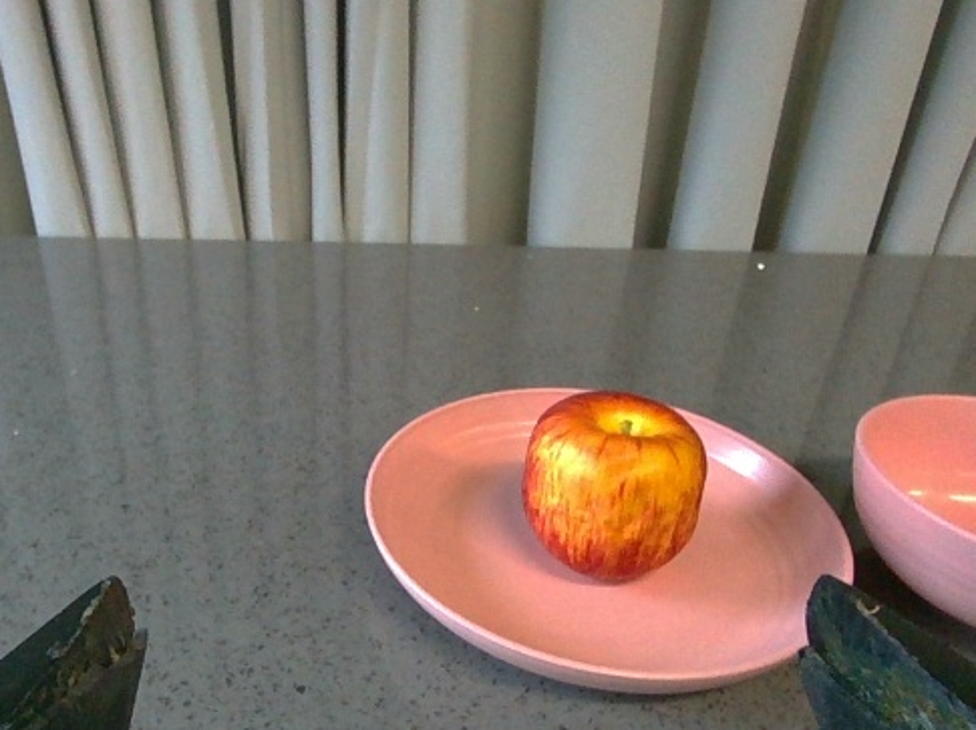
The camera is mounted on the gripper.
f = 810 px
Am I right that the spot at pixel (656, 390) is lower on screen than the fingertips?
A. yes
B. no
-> B
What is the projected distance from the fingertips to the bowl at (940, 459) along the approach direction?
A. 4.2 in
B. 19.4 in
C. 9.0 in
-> C
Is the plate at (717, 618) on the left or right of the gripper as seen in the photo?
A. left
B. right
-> B
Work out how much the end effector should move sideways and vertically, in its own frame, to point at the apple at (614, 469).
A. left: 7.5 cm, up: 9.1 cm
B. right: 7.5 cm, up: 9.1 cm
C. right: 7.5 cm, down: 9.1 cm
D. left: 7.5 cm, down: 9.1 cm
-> C
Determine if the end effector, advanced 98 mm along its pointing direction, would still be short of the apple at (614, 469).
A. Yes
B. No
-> A
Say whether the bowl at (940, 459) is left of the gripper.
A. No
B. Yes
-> A
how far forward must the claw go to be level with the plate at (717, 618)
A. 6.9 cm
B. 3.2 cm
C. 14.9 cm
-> C
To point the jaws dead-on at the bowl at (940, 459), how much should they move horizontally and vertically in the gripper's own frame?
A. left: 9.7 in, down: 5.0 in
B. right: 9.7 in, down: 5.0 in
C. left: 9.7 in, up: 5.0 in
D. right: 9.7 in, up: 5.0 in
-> B
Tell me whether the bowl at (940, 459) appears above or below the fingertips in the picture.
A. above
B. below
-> A
